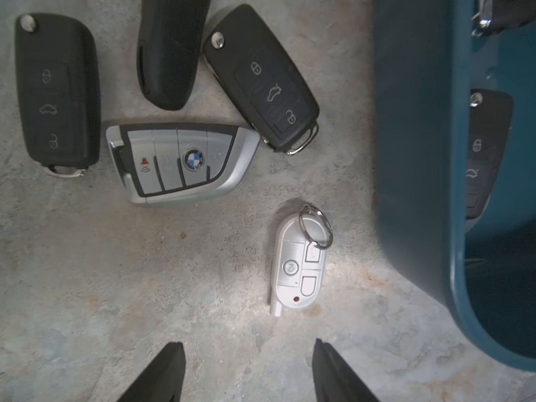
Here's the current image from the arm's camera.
- Which way should the silver key fob be pushed to move it toward the middle of the photo, left or right?
(1) right
(2) left
- (1) right
- If you crop this photo a little at a time from the top edge, which of the three-button key seen at (x=57, y=93) or the silver key fob gets cut off first?
(1) the silver key fob
(2) the three-button key
- (2) the three-button key
- Putting the silver key fob into the spot the three-button key seen at (x=57, y=93) currently occupies means moving it which way in the image, right or left?
(1) right
(2) left
- (2) left
- If this photo were printed mirror-reversed across a two-page spread, which page would the three-button key seen at (x=57, y=93) be on, right or left?
(1) right
(2) left
- (1) right
- Reading the picture upward from its lower edge, which comes last, the three-button key seen at (x=57, y=93) or the silver key fob?
(1) the silver key fob
(2) the three-button key
- (2) the three-button key
